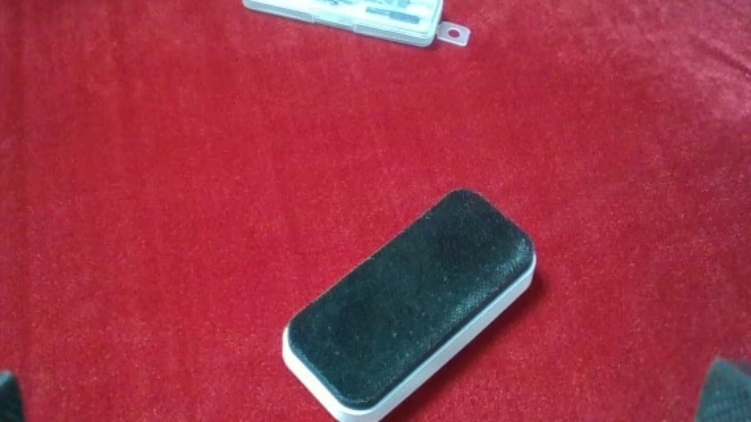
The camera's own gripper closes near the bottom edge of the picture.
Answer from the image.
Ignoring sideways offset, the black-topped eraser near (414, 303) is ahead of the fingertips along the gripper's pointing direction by 0.221m.
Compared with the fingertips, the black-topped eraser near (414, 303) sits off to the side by 0.035m to the right.
